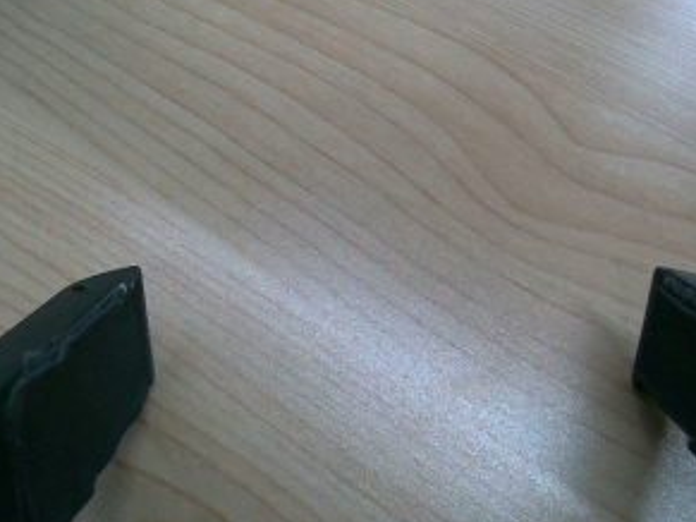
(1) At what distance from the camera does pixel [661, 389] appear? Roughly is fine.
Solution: I'd estimate 88 mm.
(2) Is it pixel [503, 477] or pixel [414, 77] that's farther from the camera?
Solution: Looks like pixel [414, 77].
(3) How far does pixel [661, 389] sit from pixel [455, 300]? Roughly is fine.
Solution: Roughly 39 mm in a straight line.
